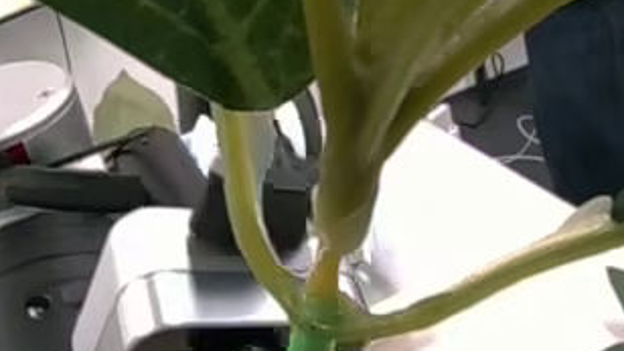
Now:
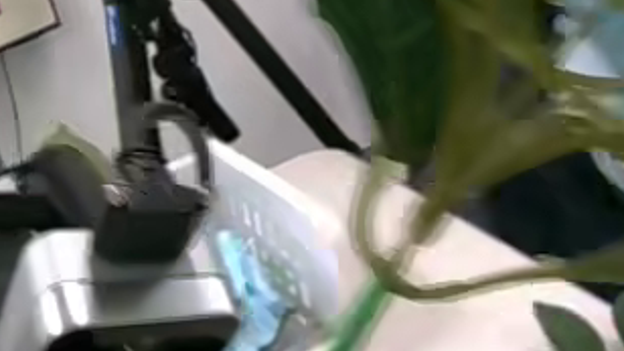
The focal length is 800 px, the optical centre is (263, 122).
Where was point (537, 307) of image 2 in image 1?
[611, 272]
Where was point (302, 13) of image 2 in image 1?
out of view
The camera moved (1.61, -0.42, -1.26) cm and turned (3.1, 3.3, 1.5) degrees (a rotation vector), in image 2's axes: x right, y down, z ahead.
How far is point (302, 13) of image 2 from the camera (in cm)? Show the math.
In image 1: out of view, so can't triangulate
Depth ≈ 234.1 cm
